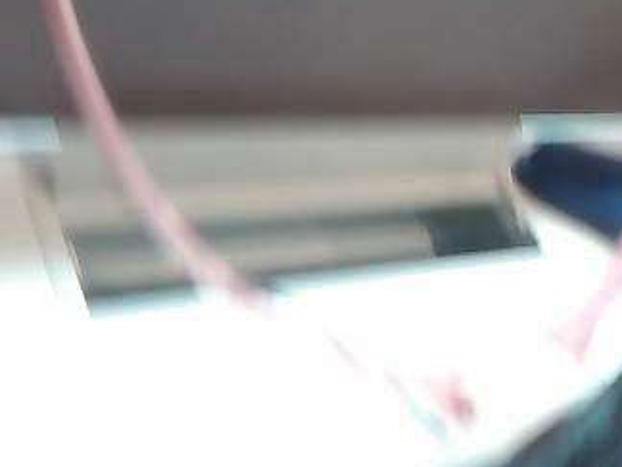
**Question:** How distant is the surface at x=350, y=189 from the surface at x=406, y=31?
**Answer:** 13.0 cm

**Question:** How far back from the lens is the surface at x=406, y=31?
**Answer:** 62.6 cm

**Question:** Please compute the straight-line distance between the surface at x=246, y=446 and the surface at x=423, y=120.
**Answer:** 32.9 cm

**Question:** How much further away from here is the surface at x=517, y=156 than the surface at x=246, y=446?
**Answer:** 26.6 cm

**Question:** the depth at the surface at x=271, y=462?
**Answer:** 50.5 cm

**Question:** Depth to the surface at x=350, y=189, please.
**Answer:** 68.7 cm

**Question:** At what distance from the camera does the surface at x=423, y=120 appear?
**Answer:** 71.7 cm

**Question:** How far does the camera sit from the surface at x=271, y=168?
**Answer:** 64.8 cm

